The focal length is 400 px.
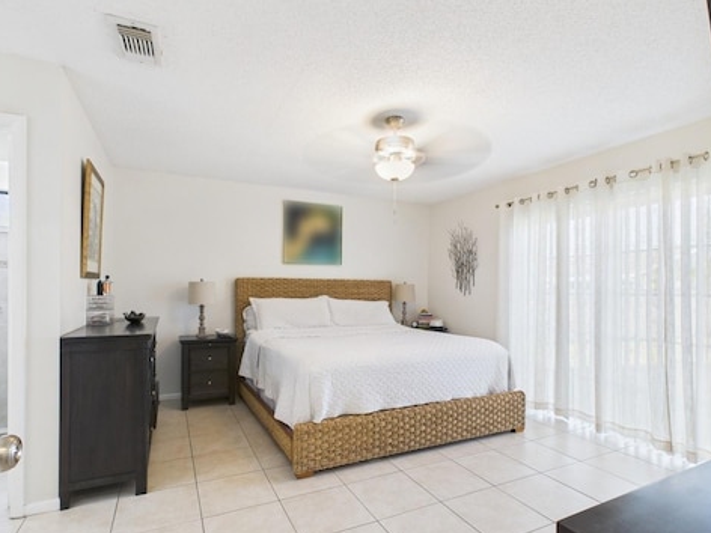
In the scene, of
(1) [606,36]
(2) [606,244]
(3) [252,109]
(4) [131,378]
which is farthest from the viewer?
(2) [606,244]

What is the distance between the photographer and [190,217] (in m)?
4.36

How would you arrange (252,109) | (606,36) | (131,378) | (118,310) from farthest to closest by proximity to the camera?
(118,310) → (252,109) → (131,378) → (606,36)

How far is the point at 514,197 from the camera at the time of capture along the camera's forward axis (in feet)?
13.9

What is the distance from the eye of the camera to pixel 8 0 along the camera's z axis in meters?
1.71

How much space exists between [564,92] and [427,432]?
242 centimetres

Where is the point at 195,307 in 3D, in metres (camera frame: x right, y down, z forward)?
(-1.75, 0.46, 4.35)

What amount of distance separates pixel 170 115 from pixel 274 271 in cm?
224

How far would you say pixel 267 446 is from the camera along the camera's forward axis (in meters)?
2.99

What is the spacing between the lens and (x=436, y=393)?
9.73 feet

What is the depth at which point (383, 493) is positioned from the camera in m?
2.31

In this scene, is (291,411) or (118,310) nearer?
(291,411)

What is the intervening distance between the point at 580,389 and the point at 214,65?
12.1 feet

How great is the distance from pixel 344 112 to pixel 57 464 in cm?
267

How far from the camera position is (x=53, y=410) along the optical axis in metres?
2.13

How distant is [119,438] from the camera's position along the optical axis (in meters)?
2.24

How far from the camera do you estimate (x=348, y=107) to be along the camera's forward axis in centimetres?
265

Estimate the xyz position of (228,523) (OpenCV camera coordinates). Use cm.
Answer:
(-65, 132, 201)

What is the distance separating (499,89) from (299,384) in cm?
221

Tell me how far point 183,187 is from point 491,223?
3.44 m

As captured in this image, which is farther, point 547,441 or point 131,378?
point 547,441

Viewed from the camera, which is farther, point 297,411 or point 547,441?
point 547,441

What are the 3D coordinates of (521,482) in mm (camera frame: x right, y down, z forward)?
(1039, 1352, 2446)
